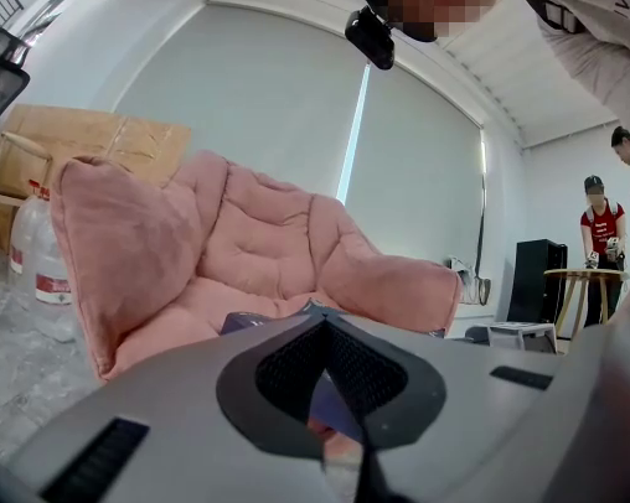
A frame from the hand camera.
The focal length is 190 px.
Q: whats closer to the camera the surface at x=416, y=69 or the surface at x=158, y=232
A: The surface at x=158, y=232
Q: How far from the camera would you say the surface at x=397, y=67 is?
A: 45.8 in
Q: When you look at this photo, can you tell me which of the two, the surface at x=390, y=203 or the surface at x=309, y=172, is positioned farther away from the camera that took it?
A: The surface at x=390, y=203
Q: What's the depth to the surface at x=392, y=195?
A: 47.6 in
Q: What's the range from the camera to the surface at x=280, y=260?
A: 22.8 in
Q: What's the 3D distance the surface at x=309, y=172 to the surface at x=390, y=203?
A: 23.6 in
